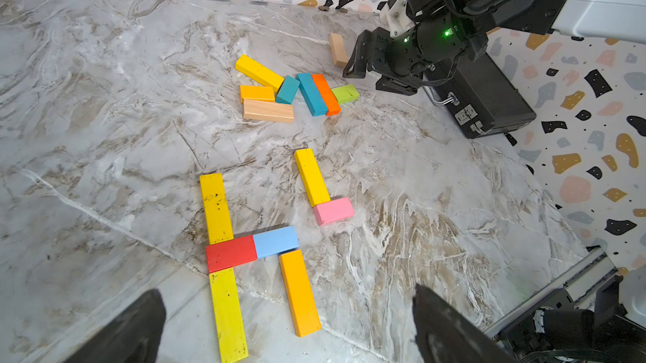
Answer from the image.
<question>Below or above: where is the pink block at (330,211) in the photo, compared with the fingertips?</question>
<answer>above</answer>
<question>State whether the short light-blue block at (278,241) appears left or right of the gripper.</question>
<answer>left</answer>
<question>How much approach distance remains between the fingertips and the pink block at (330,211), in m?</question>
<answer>around 0.243 meters</answer>
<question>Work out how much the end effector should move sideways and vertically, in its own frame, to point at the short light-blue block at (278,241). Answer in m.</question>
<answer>0.012 meters left; 0.158 meters down</answer>
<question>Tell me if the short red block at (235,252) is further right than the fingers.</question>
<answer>no</answer>
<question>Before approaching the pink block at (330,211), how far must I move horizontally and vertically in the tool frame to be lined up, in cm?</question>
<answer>6.6 centimeters right; 15.2 centimeters down</answer>
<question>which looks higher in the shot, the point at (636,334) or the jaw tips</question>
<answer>the jaw tips</answer>
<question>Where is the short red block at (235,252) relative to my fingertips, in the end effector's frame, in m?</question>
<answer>0.064 meters left; 0.154 meters down; 0.169 meters forward</answer>
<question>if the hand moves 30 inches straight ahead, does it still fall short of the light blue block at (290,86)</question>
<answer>no</answer>
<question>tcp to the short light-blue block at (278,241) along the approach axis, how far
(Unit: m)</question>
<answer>around 0.192 meters</answer>
